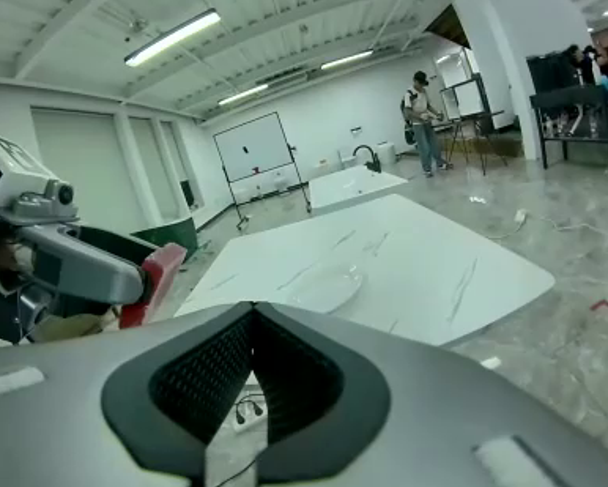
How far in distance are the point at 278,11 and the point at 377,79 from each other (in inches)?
115.65

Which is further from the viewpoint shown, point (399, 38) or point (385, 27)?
point (399, 38)

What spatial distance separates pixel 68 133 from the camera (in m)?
2.02

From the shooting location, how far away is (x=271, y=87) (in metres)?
4.31

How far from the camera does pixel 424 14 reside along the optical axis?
129.89 inches

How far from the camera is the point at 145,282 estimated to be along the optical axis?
0.439 ft

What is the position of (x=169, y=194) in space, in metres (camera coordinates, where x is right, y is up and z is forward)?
(-2.747, 0.920, 4.298)

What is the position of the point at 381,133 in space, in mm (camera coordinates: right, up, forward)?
(1789, 2328, 4823)

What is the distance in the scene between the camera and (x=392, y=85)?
449.6 centimetres

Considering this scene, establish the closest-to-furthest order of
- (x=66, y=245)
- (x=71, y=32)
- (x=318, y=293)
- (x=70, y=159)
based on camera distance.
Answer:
1. (x=66, y=245)
2. (x=318, y=293)
3. (x=71, y=32)
4. (x=70, y=159)

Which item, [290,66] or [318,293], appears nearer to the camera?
[318,293]

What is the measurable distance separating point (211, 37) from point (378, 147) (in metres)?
3.97

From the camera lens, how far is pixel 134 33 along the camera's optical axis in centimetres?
159.2

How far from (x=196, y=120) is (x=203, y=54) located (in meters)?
2.24

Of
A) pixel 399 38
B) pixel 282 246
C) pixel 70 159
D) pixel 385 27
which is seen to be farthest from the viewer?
pixel 399 38

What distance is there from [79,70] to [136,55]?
1.05m

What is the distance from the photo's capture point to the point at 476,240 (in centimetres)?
47.3

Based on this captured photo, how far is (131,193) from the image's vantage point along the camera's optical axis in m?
3.28

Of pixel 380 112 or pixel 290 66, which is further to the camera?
pixel 380 112

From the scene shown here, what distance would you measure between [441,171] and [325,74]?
3.09 metres

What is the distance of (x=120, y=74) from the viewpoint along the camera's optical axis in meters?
2.26

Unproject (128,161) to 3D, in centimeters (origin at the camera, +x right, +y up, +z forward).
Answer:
(-296.1, 128.0, 316.9)

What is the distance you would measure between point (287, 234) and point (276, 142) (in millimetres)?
3385
